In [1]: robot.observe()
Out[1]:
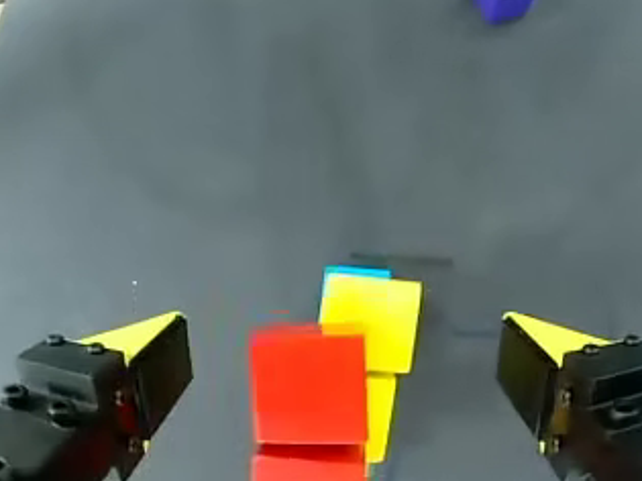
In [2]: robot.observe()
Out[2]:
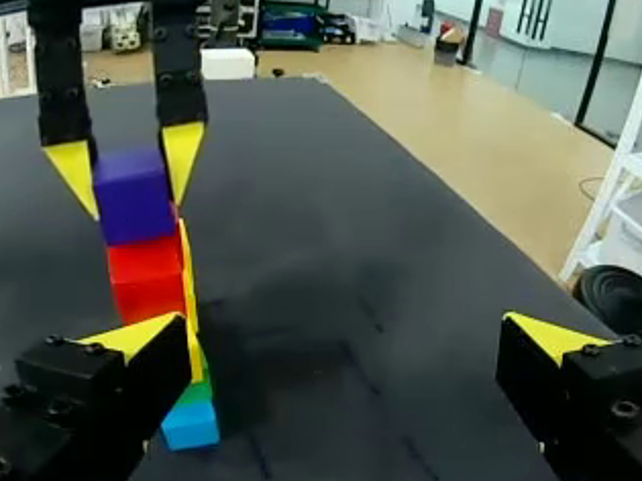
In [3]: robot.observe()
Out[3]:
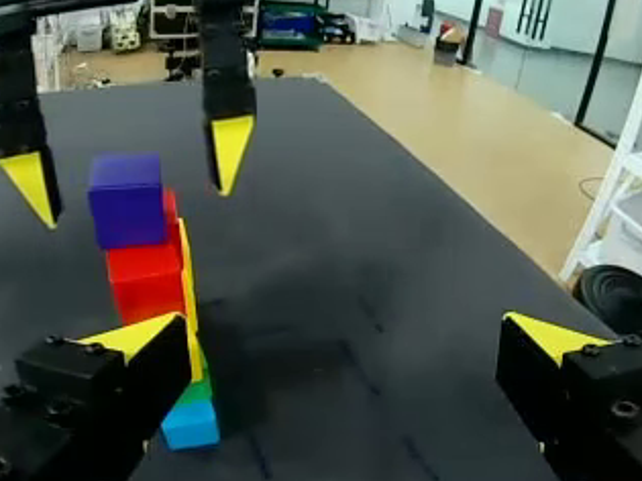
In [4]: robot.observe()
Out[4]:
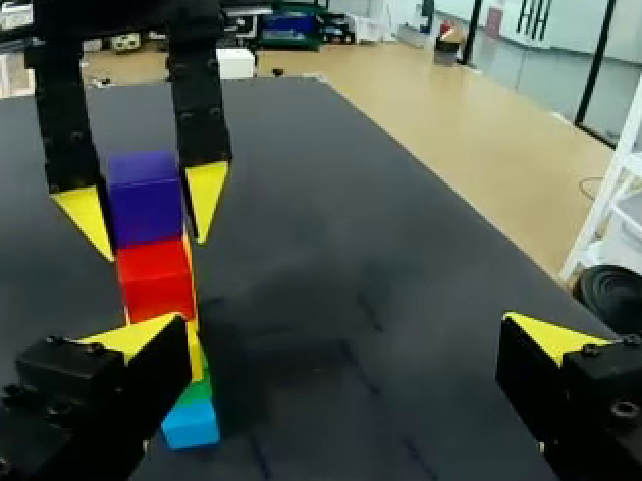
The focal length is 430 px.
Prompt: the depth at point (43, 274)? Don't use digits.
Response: Thirty centimetres.

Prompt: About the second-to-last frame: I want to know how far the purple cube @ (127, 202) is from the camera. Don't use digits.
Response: Sixteen centimetres.

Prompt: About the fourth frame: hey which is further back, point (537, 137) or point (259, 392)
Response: Point (537, 137).

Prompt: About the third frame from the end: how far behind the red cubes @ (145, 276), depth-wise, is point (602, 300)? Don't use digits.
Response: Seventy-three centimetres.

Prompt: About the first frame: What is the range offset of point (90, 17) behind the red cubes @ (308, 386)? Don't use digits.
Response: Fifteen centimetres.

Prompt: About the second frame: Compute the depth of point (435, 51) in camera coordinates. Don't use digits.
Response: Three hundred eighty-one centimetres.

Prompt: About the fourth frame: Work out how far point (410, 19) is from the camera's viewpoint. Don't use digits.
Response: Four hundred twenty centimetres.

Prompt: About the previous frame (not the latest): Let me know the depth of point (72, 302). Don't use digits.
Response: Twenty-nine centimetres.

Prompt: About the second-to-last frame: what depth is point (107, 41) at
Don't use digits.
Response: Three hundred forty-six centimetres.

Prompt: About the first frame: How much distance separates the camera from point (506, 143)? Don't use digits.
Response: Twenty-two centimetres.

